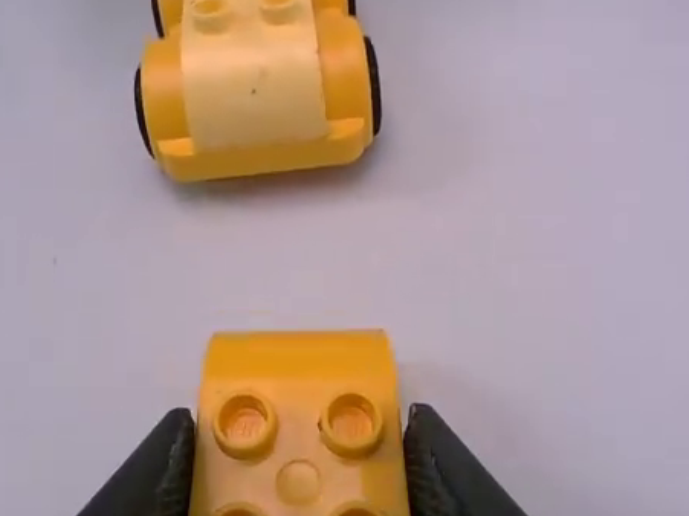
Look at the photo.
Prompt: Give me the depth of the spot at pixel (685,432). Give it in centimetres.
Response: 12.1

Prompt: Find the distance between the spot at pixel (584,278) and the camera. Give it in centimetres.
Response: 14.1

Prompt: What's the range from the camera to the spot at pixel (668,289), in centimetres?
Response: 13.9

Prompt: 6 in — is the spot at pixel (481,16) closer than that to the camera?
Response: no

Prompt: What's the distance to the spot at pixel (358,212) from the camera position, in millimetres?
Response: 154

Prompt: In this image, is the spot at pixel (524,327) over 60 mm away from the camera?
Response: yes

